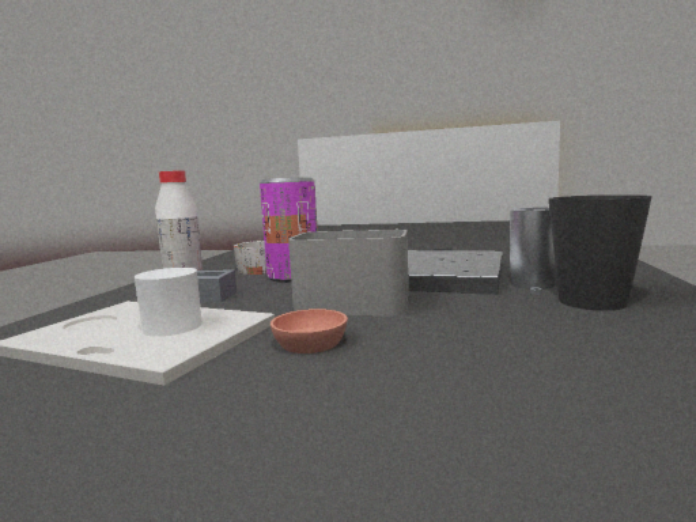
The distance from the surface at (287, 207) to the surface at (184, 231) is 5.1 in.
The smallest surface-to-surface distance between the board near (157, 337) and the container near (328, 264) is 1.2 in.
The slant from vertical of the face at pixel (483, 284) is 0°.
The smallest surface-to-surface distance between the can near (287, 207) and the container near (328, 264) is 3.0 in.
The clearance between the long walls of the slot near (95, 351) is 0.6 in.
